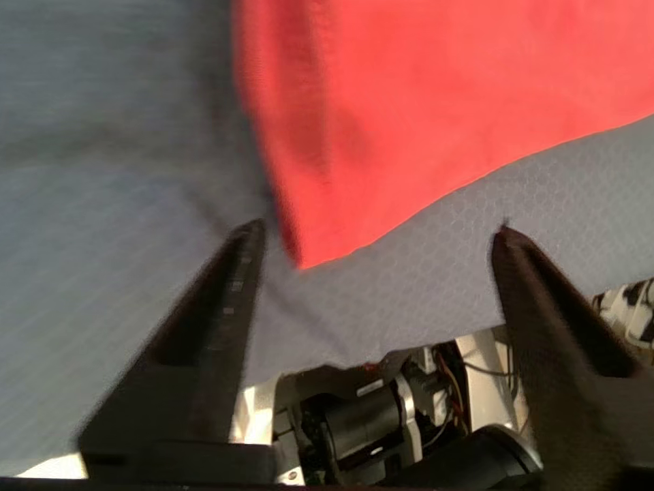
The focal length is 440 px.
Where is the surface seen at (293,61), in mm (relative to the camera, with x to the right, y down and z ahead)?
(-10, -53, 129)

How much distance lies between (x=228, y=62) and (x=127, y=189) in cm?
4.8

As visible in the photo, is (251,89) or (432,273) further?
(432,273)

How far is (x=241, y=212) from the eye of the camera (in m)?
0.149

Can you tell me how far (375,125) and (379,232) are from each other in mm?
39

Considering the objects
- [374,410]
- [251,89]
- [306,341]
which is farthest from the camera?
[374,410]

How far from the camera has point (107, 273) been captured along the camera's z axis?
0.444 ft

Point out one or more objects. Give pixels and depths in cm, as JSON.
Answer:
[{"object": "garment", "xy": [452, 88], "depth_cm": 16.1}]

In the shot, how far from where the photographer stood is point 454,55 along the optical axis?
0.157 m

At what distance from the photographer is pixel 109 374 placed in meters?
0.153

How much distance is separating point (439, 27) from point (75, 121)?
116mm

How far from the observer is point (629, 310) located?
1.144 meters

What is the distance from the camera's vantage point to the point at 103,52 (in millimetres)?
119

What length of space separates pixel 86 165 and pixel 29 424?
0.307 feet

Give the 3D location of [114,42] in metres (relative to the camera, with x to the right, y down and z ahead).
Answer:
(-0.056, -0.053, 0.119)

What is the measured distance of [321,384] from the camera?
59.6 cm

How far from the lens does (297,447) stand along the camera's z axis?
2.115 feet

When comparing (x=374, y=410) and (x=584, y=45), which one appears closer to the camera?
(x=584, y=45)
